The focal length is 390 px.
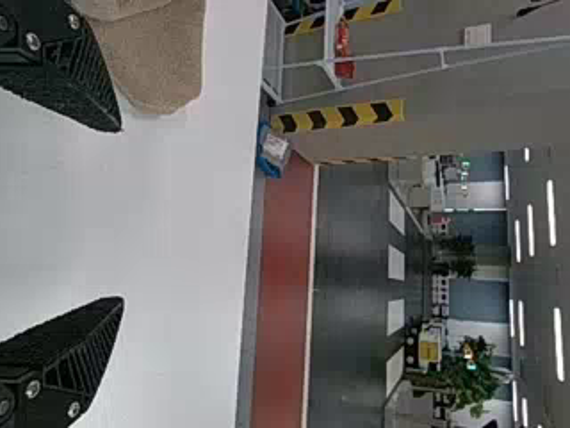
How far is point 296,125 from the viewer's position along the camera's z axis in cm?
238.3

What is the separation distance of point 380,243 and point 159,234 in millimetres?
5761

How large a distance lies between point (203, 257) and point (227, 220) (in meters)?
0.065

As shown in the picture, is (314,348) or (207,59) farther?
(314,348)

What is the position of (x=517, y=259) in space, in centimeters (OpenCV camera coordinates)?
(709.0, 139.2, 1205.7)

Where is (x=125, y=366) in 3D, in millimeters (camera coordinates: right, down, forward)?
(-143, 137, 340)

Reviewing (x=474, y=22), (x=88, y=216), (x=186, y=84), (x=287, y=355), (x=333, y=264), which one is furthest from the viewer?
(x=333, y=264)

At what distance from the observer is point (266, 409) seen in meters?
2.331

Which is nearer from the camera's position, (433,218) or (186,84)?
(186,84)

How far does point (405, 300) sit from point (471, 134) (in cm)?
671.0

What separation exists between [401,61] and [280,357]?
6.378 feet

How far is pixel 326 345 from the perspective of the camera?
3.440 m

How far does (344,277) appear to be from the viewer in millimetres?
4017

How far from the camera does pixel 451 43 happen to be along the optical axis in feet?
6.743

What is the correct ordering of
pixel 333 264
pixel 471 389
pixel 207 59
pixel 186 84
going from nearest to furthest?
pixel 186 84 < pixel 207 59 < pixel 333 264 < pixel 471 389

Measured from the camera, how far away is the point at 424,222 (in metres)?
12.664

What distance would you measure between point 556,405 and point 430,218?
23.424ft

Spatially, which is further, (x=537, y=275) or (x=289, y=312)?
(x=537, y=275)

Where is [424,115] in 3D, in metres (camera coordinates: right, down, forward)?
(0.747, -0.531, 2.099)

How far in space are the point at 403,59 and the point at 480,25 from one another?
0.394m

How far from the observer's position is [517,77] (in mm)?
1881

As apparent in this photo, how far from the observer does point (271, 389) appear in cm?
240.5

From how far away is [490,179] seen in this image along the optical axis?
46.340 feet
